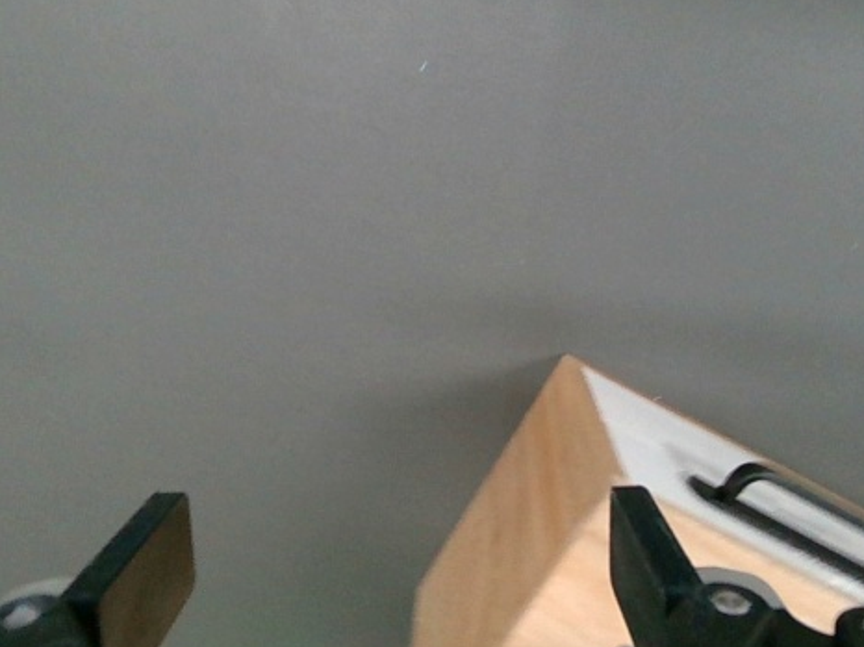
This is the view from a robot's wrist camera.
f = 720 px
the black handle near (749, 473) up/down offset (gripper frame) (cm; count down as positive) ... 9.2
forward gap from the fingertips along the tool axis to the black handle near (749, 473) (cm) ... 27.2
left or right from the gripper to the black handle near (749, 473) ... right
